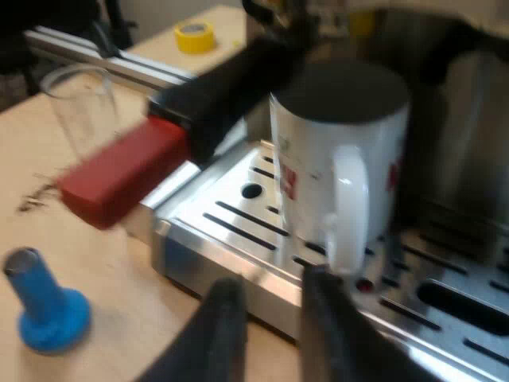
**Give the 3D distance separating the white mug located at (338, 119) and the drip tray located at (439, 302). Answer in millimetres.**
133 millimetres

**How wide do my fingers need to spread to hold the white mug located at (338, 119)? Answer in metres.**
0.076 metres

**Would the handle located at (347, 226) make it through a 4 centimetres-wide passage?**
Yes

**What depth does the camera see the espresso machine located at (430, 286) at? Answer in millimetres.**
303 millimetres

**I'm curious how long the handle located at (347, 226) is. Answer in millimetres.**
71 millimetres

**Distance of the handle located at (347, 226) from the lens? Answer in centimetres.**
24.8 centimetres

